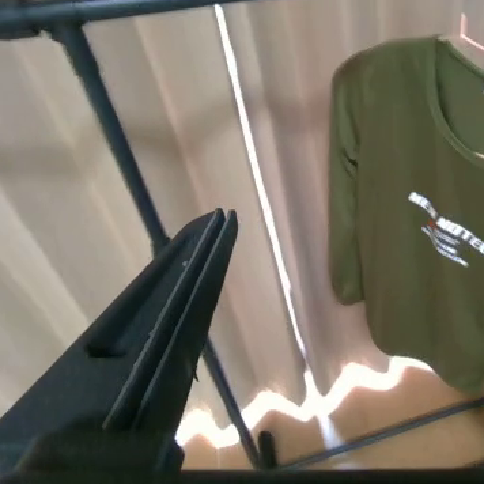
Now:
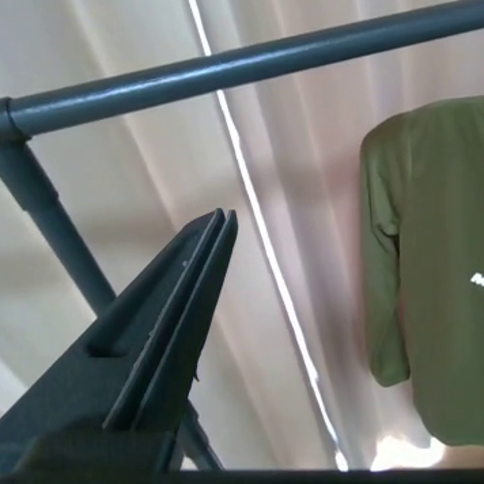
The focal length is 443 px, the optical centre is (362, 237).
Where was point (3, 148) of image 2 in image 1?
[69, 29]
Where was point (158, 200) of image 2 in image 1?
[168, 110]
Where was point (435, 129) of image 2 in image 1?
[385, 65]
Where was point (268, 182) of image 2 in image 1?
[257, 105]
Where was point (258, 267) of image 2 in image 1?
[245, 182]
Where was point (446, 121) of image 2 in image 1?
[393, 58]
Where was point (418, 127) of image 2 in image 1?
[373, 62]
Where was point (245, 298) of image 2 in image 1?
[232, 208]
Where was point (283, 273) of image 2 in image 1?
[266, 190]
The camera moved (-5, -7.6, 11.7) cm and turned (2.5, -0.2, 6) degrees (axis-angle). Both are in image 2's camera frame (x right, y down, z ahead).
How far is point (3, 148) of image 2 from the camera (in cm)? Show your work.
Same point in image 1: (69, 29)
Lens distortion: too large to triangulate
Depth by eye ≈ 25.3 cm
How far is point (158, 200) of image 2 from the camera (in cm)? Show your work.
Same point in image 1: (168, 110)
Lens distortion: small
With the camera's turn undone = (168, 110) rotated by (-2.5, 0.2, -6) degrees = (161, 151)
Shift in y = 151 - 200 = -49 px
Pixels from centre = 151 - 237 = -86 px
Depth = (focal length * move down - pixels from centre * move ahead) / shift = (443 * (-7.6) - (-86) * 11.7) / (-49) = (-3366.8 - (-1006.2)) / (-49) = -2360.6 / (-49) = 48.2 cm
